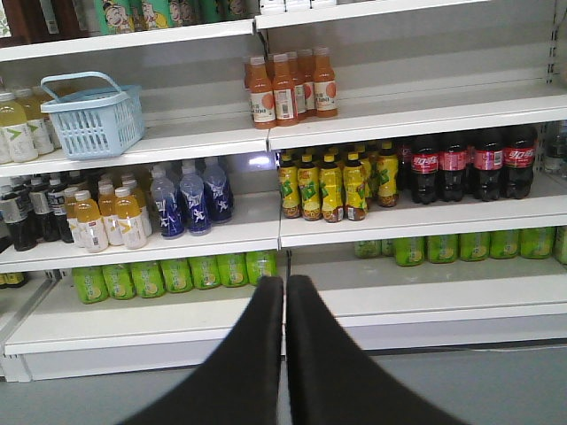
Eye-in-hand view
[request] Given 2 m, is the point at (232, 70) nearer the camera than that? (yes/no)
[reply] yes
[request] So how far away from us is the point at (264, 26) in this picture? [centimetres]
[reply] 104.5 cm
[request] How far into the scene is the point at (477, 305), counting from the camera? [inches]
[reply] 50.9 in
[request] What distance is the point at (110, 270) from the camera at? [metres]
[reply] 1.481 m
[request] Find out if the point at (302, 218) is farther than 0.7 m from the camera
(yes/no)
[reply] yes
